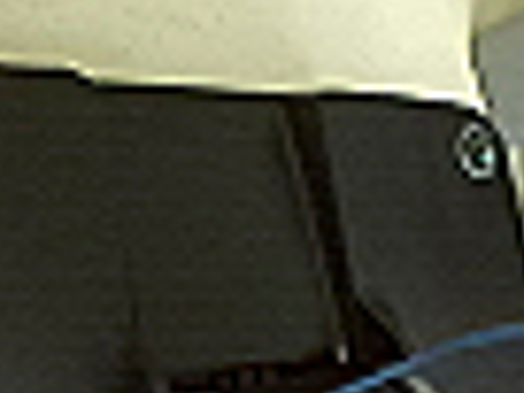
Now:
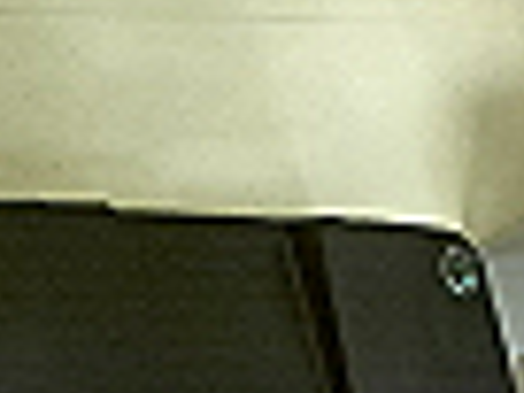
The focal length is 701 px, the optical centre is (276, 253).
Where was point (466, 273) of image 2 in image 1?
[483, 150]
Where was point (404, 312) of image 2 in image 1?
[414, 196]
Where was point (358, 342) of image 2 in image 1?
[361, 229]
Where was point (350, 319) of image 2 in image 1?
[353, 203]
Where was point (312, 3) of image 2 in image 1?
out of view
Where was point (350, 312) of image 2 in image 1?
[353, 195]
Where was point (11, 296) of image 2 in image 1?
out of view
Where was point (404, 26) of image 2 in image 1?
out of view
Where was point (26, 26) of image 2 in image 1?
out of view
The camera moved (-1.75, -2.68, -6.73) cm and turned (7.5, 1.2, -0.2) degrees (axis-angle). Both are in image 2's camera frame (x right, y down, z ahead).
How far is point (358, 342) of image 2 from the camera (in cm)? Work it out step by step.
Same point in image 1: (361, 229)
Lens distortion: small
Without the rotation = (361, 229) rotated by (-7.5, -1.2, 0.2) degrees = (346, 321)
Parallax in y = 321 - 342 = -21 px
Pixels from centre = 321 - 253 = 68 px
Depth = (focal length · move down - pixels from centre · move ahead) / parallax = (701 · (-2.68) - 68 · (-6.73)) / (-21) = (-1878.68 - (-457.64)) / (-21) = -1421.04 / (-21) = 67.7 cm
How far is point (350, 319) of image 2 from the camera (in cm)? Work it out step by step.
Same point in image 1: (353, 203)
Lens distortion: small
Without the rotation = (353, 203) rotated by (-7.5, -1.2, 0.2) degrees = (338, 295)
Parallax in y = 295 - 319 = -24 px
Pixels from centre = 295 - 253 = 42 px
Depth = (focal length · move down - pixels from centre · move ahead) / parallax = (701 · (-2.68) - 42 · (-6.73)) / (-24) = (-1878.68 - (-282.66)) / (-24) = -1596.02 / (-24) = 66.5 cm
